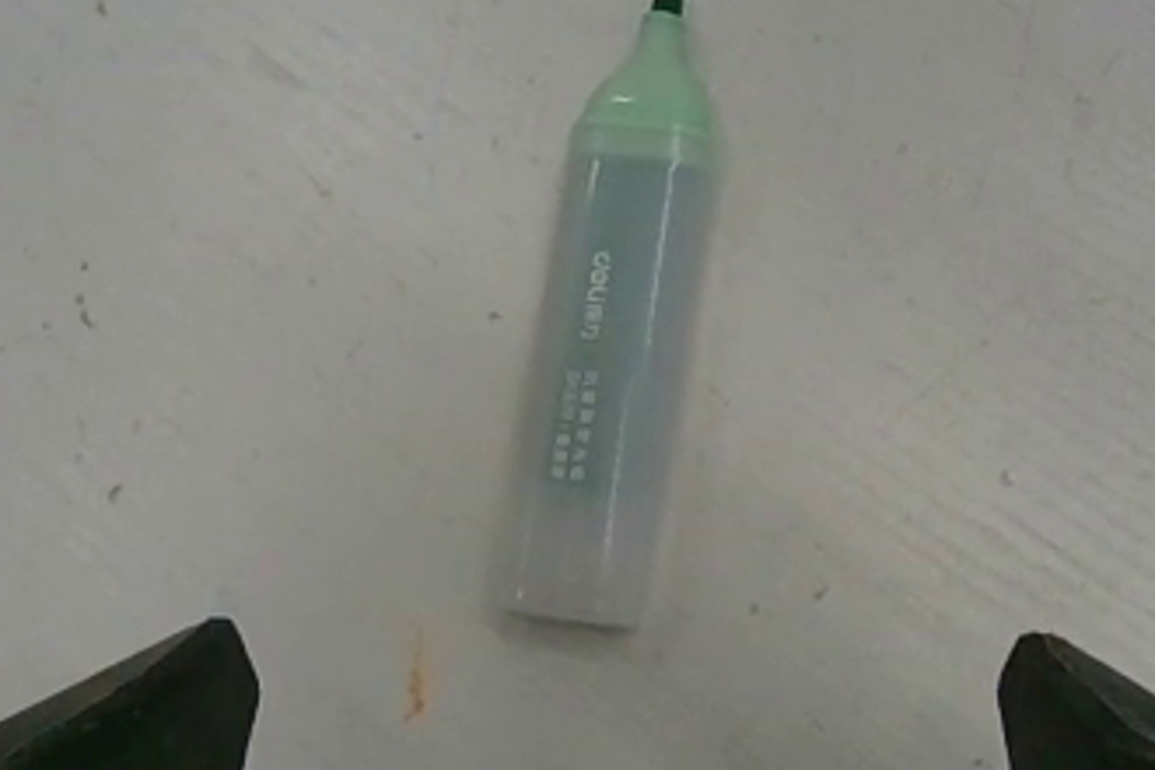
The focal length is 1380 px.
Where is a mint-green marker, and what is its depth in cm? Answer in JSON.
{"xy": [645, 145], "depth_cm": 21.4}
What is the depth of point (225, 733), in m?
0.14
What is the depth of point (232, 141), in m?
0.24
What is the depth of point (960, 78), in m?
0.22
